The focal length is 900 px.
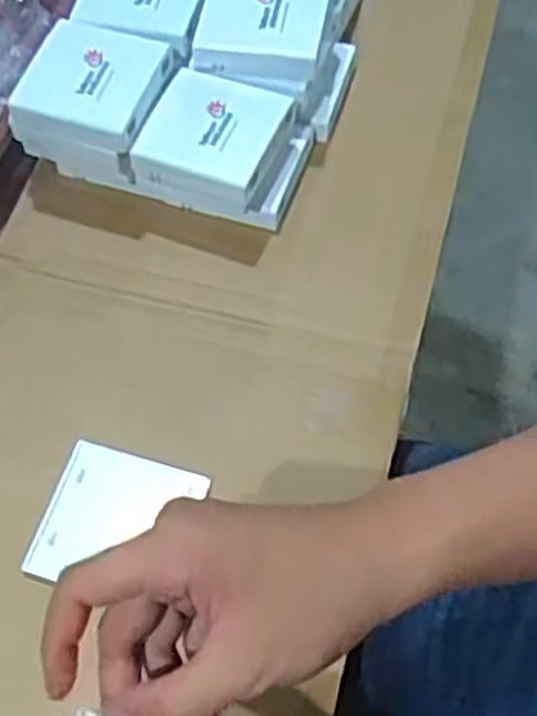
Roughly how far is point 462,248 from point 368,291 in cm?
86.7

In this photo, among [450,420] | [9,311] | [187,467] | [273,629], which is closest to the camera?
[273,629]

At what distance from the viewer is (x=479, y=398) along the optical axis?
137.7cm

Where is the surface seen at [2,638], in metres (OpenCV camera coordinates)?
(-0.167, 0.176, 0.556)

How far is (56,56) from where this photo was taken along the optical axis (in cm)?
59.3

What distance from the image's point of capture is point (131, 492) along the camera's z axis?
531 millimetres

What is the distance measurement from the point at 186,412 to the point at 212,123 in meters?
0.19

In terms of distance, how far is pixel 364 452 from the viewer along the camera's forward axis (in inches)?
21.78

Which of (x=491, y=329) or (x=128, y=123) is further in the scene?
(x=491, y=329)

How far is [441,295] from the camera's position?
1.46 m

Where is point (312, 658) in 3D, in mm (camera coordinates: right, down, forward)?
(16, 115, 350)

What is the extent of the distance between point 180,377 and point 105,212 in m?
0.14

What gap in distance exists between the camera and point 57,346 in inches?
23.48

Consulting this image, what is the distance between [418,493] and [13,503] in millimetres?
299

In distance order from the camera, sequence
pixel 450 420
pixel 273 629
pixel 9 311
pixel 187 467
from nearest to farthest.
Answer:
pixel 273 629 < pixel 187 467 < pixel 9 311 < pixel 450 420

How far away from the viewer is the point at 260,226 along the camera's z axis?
0.63 metres

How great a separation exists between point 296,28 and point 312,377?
236 mm

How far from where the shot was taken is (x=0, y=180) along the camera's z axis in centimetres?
62.8

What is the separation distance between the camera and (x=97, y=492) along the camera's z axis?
0.53m

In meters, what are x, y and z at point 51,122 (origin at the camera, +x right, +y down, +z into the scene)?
(-0.142, -0.154, 0.580)

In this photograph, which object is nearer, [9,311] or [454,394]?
[9,311]

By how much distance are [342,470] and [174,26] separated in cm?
31.8

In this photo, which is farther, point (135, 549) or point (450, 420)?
point (450, 420)
